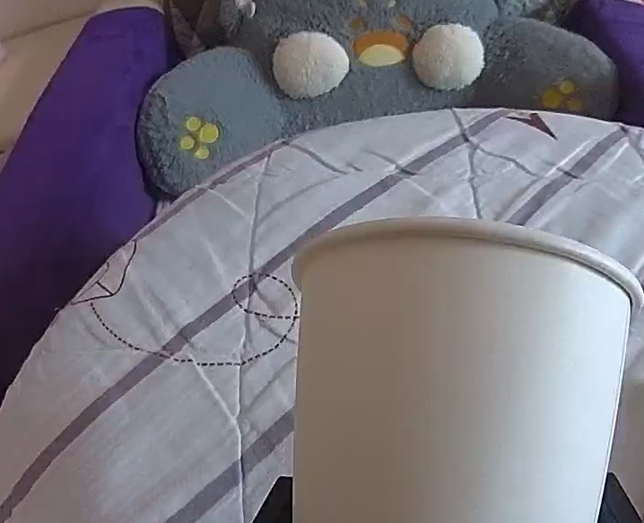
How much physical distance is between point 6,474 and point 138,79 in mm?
595

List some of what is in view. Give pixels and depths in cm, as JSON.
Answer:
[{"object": "white paper cup", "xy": [455, 473], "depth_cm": 7.7}, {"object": "striped quilt", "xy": [168, 401], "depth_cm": 21.7}, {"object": "grey plush", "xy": [365, 42], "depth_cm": 68.9}]

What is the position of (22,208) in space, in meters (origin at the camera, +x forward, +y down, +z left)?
(0.520, -0.065, 0.317)

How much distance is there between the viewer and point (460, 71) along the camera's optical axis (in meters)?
0.68

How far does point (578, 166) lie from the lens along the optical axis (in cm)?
28.1

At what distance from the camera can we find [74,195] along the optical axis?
55.5 centimetres

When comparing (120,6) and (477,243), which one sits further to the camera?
(120,6)

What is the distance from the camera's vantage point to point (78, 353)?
9.28 inches

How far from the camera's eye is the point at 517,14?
0.73 m

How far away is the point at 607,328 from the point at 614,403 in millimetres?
15

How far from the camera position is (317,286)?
9.7cm

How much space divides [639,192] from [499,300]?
0.24 m

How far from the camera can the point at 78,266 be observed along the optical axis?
546mm

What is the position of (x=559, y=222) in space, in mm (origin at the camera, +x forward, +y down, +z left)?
(256, -22, -116)

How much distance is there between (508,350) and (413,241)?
2.2 cm

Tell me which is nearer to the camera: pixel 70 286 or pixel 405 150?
pixel 405 150

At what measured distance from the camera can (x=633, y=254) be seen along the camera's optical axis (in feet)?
0.79

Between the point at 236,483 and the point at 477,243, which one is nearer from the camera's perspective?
the point at 477,243
